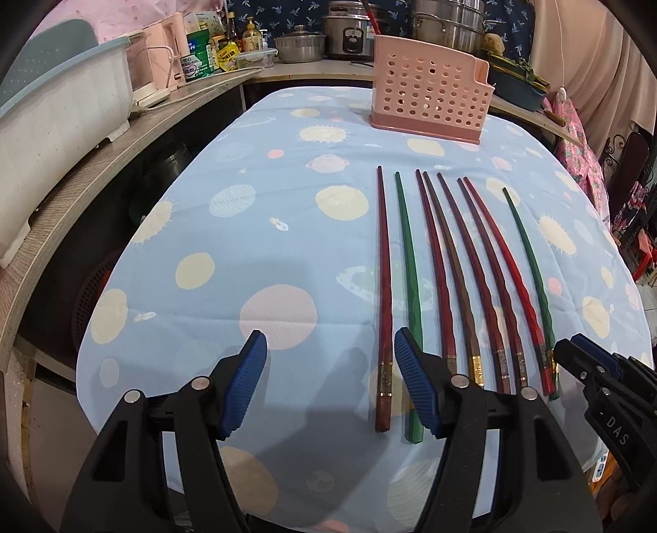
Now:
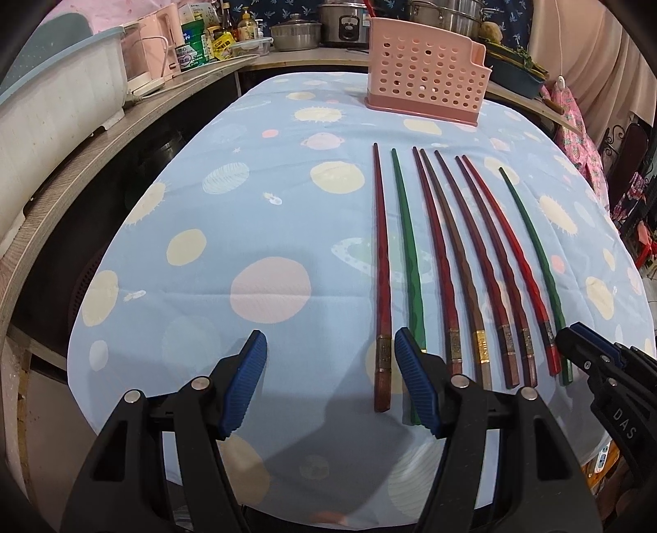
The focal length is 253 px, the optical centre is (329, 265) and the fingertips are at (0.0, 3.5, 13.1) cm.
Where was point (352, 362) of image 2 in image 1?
[356, 386]
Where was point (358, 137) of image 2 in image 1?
[362, 159]
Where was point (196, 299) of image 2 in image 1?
[206, 323]
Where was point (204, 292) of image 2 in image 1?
[214, 317]
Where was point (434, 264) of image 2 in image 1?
[434, 291]
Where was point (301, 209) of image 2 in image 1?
[306, 235]
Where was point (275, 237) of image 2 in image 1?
[282, 264]
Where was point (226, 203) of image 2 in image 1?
[233, 227]
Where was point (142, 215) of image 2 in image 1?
[150, 235]
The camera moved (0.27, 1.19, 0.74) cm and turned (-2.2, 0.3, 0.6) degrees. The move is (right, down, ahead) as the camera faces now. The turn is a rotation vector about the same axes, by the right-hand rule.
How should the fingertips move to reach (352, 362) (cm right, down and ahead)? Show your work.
Same point in image 1: (356, 386)
Lens distortion: too large to triangulate
Depth ≈ 12.2 cm
Right of the camera ≈ 1.2 cm
Down from the camera ≈ 4.9 cm
Offset = (right, down, depth) - fingertips = (1.2, 4.9, 12.2) - (0.0, 3.5, 13.1) = (1.2, 1.4, -0.9) cm
Between the fingers? maybe
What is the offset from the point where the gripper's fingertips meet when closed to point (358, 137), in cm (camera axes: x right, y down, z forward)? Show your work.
Same point in image 1: (362, 159)
Lens distortion: too large to triangulate
Depth ≈ 24.9 cm
Right of the camera ≈ 3.2 cm
Down from the camera ≈ -14.0 cm
Offset = (right, down, depth) - fingertips = (3.2, -14.0, 24.9) - (0.0, 3.5, 13.1) = (3.2, -17.5, 11.8) cm
Between the fingers? no
